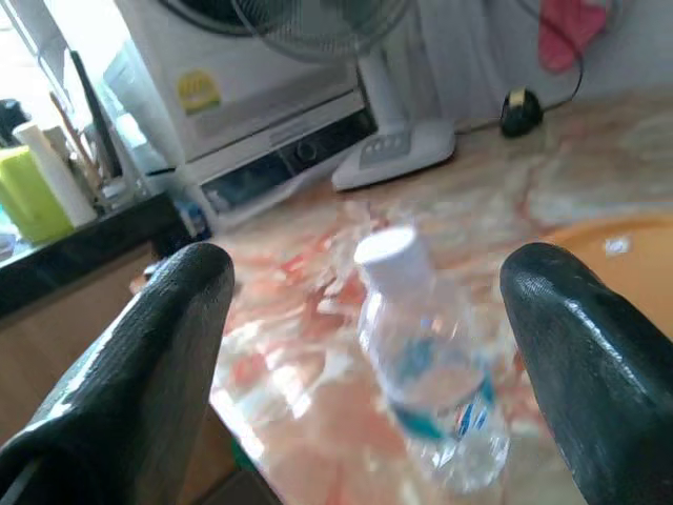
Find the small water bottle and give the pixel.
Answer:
(426, 389)

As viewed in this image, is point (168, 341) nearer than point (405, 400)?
Yes

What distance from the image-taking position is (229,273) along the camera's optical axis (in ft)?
0.342

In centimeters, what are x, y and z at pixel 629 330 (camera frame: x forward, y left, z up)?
(6.4, -4.5, -1.2)

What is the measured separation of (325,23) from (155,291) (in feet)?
2.715

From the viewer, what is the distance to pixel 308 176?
113.5 cm

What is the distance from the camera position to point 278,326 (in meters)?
0.456

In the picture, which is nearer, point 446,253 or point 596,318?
point 596,318

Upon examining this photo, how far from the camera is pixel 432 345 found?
0.632ft

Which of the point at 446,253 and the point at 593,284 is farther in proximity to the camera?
the point at 446,253

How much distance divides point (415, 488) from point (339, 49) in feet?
2.447

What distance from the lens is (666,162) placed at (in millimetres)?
463

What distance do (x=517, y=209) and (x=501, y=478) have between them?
1.107 feet

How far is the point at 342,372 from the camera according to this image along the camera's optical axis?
34.8cm

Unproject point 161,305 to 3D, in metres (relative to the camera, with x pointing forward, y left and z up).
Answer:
(0.074, 0.030, -0.010)

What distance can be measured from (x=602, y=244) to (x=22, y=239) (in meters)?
1.278

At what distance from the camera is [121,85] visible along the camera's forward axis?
3.569ft

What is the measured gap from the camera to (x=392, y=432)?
0.275 m
